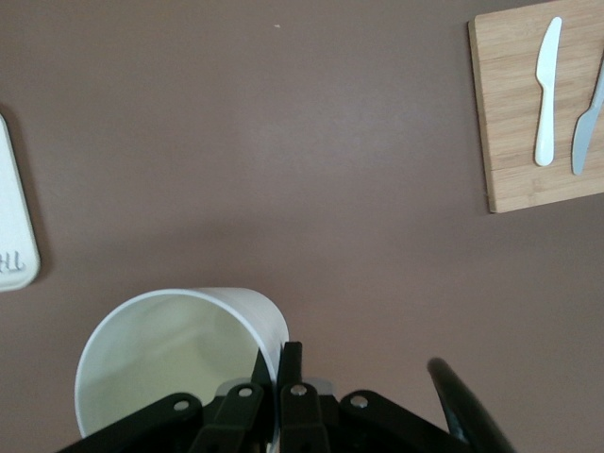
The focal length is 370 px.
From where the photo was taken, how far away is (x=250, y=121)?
43.4 centimetres

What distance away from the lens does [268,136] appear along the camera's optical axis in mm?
438

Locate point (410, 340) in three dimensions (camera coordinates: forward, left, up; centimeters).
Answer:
(48.9, -14.2, -15.1)

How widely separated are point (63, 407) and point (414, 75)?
2.008 feet

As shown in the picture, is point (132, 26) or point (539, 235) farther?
point (539, 235)

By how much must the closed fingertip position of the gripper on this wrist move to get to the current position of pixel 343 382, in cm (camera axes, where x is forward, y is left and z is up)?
(32.7, -6.4, -14.9)

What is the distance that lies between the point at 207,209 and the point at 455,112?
0.329 metres

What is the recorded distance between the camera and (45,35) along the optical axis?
1.329 ft

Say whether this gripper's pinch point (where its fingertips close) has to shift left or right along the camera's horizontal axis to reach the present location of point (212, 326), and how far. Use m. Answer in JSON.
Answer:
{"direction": "left", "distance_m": 0.045}

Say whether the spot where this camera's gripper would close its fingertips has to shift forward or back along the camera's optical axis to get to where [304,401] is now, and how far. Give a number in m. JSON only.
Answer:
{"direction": "back", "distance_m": 0.053}

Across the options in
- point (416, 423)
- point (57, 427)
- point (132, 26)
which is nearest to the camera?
point (416, 423)

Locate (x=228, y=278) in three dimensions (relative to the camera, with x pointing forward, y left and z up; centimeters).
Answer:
(46.0, 9.5, -6.4)

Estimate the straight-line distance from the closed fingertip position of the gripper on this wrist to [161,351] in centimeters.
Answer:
7.0

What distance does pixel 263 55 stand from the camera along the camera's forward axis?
42.5 centimetres

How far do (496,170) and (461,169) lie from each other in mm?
41

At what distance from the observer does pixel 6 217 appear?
0.428 m

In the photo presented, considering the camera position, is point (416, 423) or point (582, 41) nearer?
point (416, 423)

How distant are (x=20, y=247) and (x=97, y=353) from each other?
381 millimetres

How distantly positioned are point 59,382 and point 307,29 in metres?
0.536

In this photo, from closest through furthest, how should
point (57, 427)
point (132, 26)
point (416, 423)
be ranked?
point (416, 423)
point (132, 26)
point (57, 427)

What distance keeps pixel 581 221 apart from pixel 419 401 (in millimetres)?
327

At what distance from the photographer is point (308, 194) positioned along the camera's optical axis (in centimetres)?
45.2

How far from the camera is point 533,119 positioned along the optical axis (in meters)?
0.443

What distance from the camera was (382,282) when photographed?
0.474 meters

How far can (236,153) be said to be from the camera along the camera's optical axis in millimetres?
438

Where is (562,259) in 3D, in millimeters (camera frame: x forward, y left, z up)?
(487, -347, -42)

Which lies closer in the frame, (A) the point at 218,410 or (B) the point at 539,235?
(A) the point at 218,410
